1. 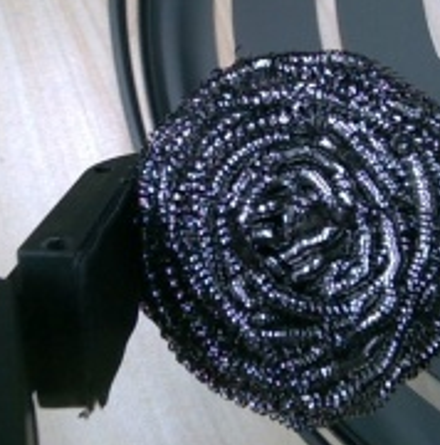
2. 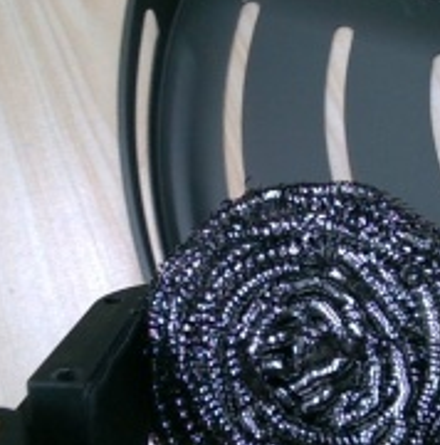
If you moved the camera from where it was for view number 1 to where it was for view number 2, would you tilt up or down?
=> up
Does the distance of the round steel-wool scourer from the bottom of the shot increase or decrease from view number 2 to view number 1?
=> increase
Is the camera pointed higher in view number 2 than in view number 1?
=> yes
